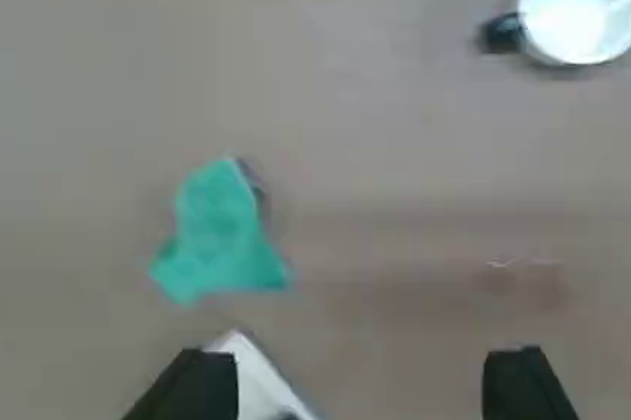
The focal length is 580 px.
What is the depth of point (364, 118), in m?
0.545
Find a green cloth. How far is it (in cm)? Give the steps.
Position in the image: (220, 250)
Opposite edges: (149, 268), (260, 220)
Size in the image = sqrt((260 - 149)^2 + (268 - 220)^2) = 121 px
Real size: about 10.8 cm
Distance from the camera = focal length * real size / size in the image = 580 * 10.8 / 121 = 51.8 cm
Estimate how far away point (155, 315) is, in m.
0.577
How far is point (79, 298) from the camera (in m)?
0.577
